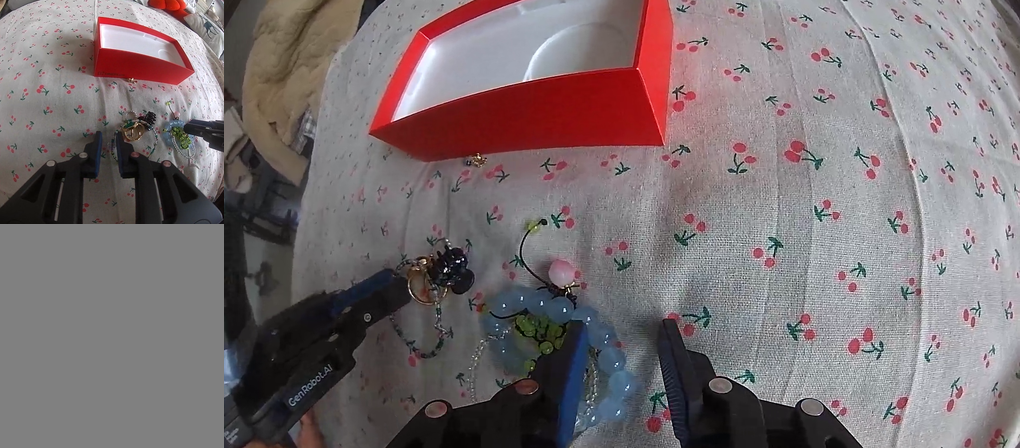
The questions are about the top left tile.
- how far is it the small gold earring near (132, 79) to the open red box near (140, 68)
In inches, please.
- Approx. 1in
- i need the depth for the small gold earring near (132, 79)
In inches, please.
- Approx. 6in
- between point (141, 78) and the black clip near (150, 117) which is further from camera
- Point (141, 78)
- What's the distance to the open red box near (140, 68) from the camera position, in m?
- Approx. 0.14m
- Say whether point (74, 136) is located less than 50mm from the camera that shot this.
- No
